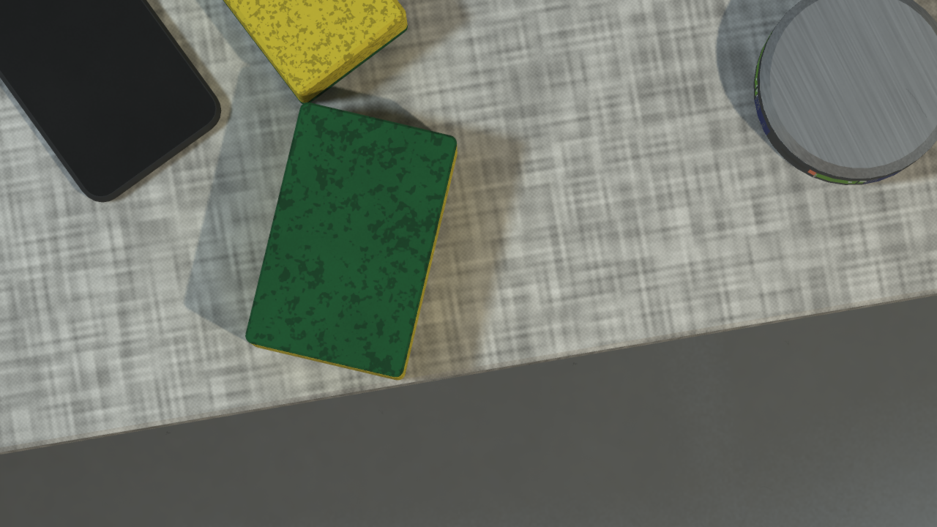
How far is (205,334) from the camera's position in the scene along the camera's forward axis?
4.141ft

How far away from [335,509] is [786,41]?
3.292ft

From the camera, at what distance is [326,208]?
1226 millimetres

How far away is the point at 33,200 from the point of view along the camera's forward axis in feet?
4.16

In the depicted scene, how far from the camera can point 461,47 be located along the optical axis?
1272 mm

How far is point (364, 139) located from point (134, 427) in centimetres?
16.4

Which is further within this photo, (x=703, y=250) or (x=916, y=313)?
(x=916, y=313)

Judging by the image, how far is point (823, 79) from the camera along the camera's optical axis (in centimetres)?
123.5

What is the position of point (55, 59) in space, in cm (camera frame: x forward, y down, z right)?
(126.4, -9.0, -18.1)

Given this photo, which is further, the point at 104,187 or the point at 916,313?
the point at 916,313

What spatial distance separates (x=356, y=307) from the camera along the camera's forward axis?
4.013 ft

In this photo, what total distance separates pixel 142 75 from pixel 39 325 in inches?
4.68

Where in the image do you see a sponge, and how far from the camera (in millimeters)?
(352,241), 1225 millimeters

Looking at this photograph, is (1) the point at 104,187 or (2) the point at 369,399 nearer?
(1) the point at 104,187

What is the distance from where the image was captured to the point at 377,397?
2177mm

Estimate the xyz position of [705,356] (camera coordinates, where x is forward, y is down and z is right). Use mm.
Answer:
(2179, 70, 179)

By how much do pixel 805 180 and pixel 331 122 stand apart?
0.21m

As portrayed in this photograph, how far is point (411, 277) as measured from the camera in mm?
1224
